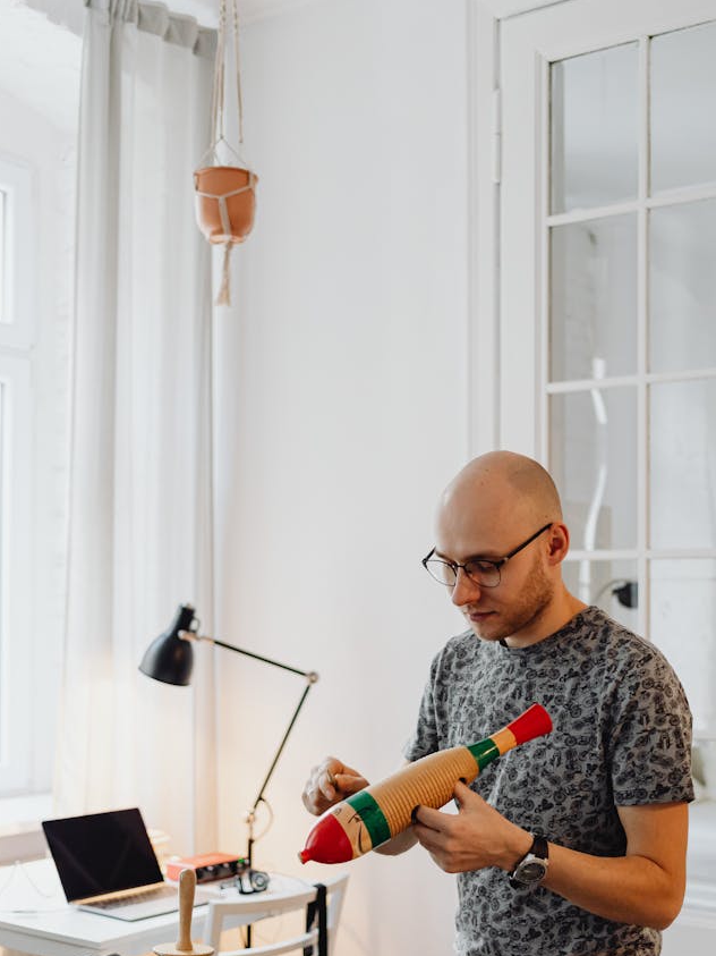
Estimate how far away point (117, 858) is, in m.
3.117
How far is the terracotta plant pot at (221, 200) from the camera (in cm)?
306.6
